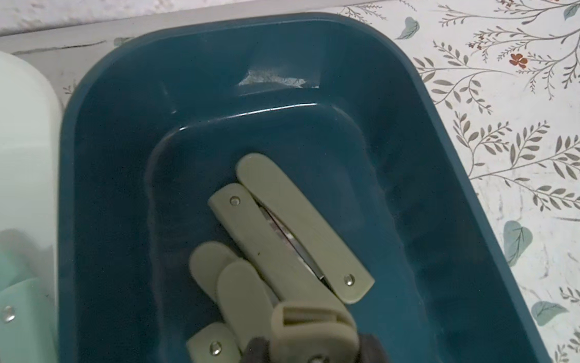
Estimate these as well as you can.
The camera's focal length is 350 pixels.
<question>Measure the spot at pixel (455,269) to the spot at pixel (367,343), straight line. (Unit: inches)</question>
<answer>approx. 3.7 inches</answer>
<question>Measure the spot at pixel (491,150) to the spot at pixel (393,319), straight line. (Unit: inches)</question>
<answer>approx. 5.0 inches</answer>
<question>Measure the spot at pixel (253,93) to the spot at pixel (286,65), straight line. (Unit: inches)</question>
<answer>approx. 1.0 inches</answer>
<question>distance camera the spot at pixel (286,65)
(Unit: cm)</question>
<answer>approx. 19.8 centimetres</answer>
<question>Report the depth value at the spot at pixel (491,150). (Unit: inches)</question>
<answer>approx. 8.7 inches</answer>
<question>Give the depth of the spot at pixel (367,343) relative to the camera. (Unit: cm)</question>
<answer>approx. 8.8 centimetres</answer>
